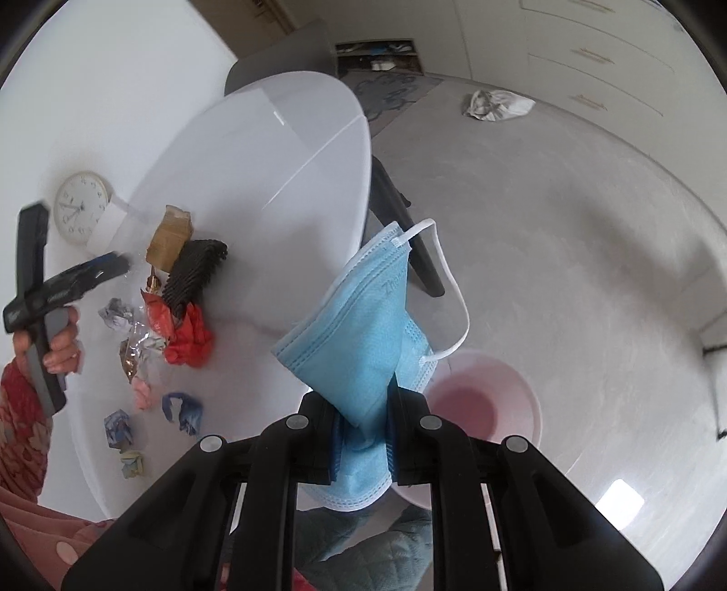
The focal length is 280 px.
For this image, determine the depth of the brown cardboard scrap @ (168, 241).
31.9cm.
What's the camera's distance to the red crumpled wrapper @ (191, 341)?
24.3cm.
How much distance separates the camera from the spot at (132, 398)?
30.6cm.
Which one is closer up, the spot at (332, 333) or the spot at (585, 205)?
The spot at (332, 333).
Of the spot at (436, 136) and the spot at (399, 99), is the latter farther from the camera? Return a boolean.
True
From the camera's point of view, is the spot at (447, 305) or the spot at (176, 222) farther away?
The spot at (447, 305).
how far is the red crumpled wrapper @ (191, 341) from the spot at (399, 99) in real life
188.6cm.
